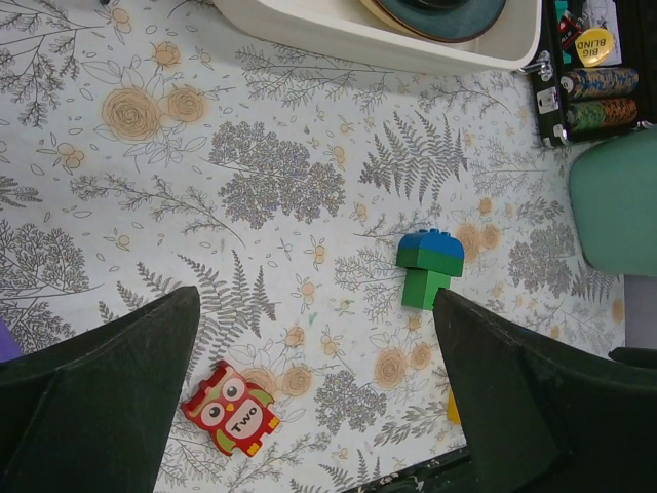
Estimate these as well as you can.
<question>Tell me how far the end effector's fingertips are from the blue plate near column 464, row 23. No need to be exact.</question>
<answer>15 in.</answer>
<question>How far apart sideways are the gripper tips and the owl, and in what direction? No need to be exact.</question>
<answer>Left by 3 in.</answer>
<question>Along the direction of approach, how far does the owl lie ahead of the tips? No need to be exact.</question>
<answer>1 in.</answer>
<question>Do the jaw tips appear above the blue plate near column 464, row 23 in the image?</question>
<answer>No.</answer>
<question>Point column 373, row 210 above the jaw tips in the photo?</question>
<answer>Yes.</answer>
